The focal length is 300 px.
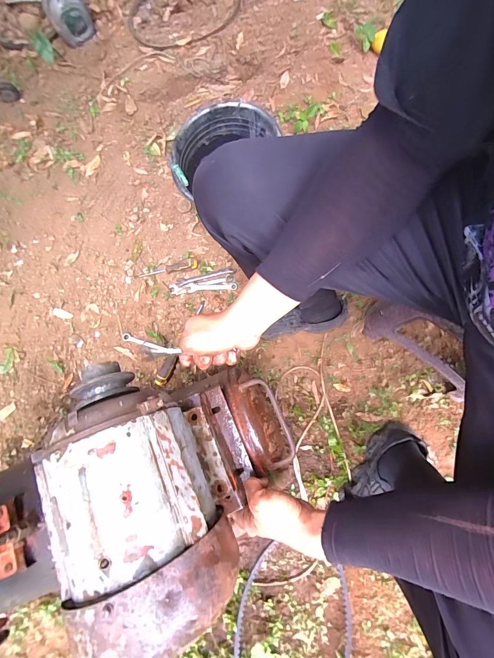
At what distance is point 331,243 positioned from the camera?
32.0cm

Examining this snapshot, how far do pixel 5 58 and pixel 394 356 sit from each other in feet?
5.100

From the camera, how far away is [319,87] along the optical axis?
0.920m

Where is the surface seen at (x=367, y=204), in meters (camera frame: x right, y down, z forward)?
(0.120, -0.124, 0.299)

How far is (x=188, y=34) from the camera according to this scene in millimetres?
998

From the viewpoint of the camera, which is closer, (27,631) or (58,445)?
(58,445)

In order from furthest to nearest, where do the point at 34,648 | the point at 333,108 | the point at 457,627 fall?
the point at 333,108, the point at 34,648, the point at 457,627

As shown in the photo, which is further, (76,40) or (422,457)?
(76,40)

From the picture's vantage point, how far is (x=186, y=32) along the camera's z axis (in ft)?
3.293

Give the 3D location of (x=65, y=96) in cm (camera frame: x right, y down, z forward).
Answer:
(-58.9, -75.7, 97.3)

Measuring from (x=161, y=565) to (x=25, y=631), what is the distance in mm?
735

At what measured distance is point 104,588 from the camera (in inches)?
9.88

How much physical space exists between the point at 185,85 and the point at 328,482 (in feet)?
4.086

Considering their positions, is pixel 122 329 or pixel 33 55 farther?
pixel 33 55

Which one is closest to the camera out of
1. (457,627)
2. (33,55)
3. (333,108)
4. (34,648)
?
(457,627)

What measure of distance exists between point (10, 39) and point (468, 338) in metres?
1.601

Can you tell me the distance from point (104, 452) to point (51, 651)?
0.756 metres

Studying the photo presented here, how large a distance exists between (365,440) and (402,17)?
718 mm

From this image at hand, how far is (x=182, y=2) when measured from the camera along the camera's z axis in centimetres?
102.4

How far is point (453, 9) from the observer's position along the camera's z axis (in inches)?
7.68

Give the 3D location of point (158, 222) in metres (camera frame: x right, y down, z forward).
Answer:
(-0.263, -0.319, 0.894)

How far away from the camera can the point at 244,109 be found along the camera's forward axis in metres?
0.709

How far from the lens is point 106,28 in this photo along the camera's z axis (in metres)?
1.035
